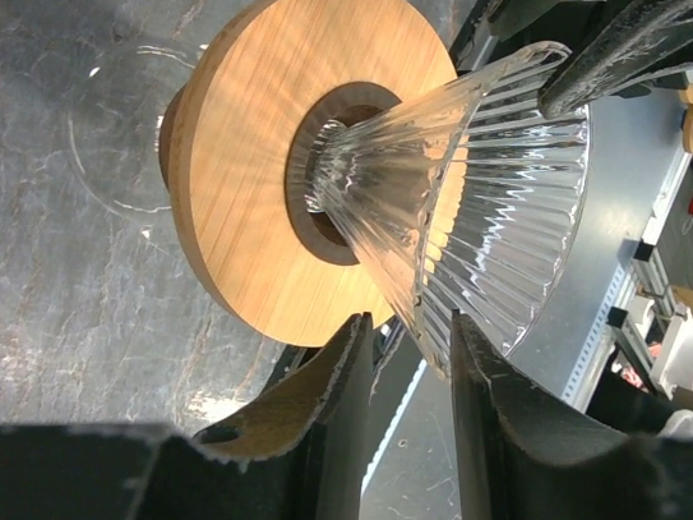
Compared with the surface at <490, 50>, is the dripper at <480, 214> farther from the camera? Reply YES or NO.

NO

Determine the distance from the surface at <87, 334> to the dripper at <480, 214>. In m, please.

~0.206 m

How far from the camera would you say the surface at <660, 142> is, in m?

~0.768 m

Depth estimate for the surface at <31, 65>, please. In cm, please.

~24.5 cm

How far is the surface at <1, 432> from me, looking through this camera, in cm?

~3.7 cm

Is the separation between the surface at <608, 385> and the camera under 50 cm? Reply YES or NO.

NO

